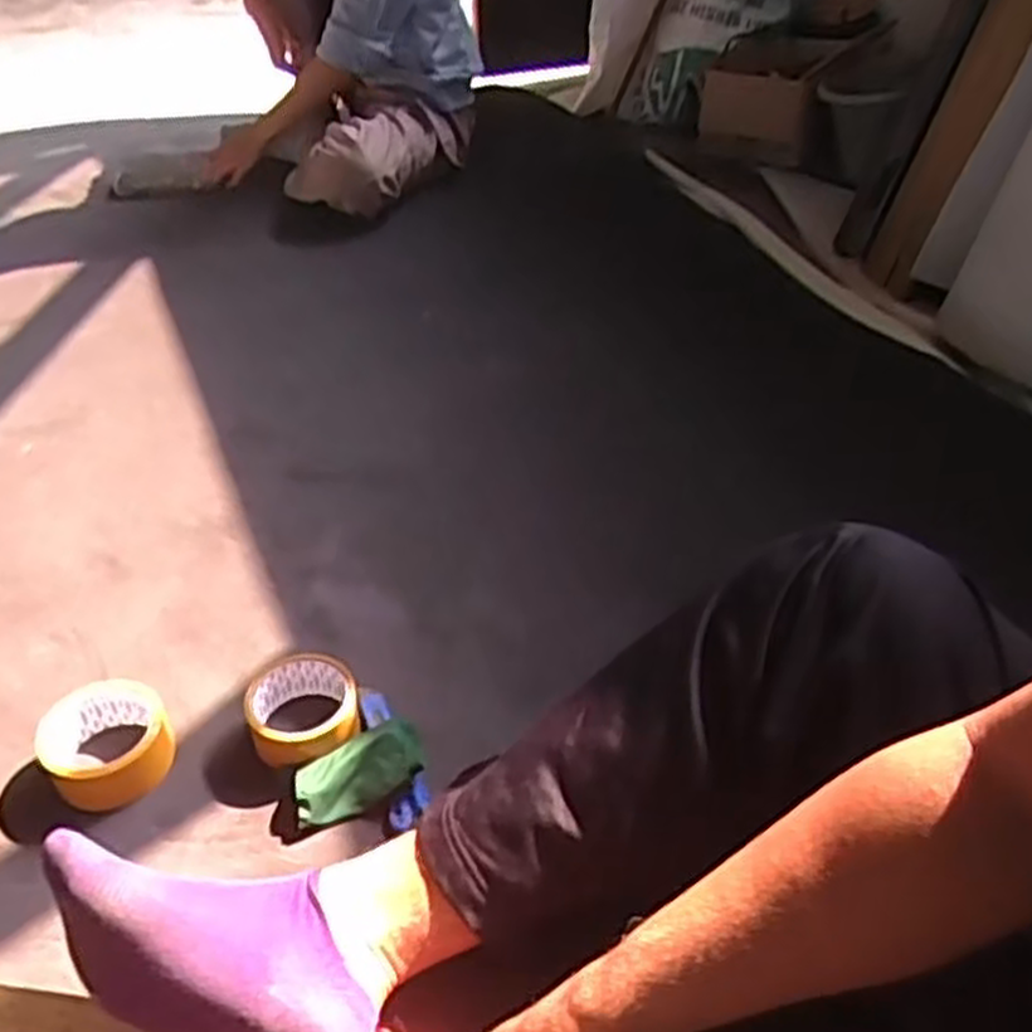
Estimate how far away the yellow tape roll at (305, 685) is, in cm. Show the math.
Endpoints: (243, 710), (359, 710)
Physical size ~ 9.6 cm
Apparent size = 359 - 243 = 116 px
Focal length ~ 960 px
Depth = focal length * physical size / apparent size = 960 * 9.6 / 116 = 79.4 cm
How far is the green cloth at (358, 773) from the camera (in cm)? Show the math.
Endpoints: (296, 812), (420, 740)
Physical size ~ 11.3 cm
Apparent size = sqrt((420 - 296)**2 + (812 - 740)**2) = 143 px
Depth = focal length * physical size / apparent size = 960 * 11.3 / 143 = 75.9 cm
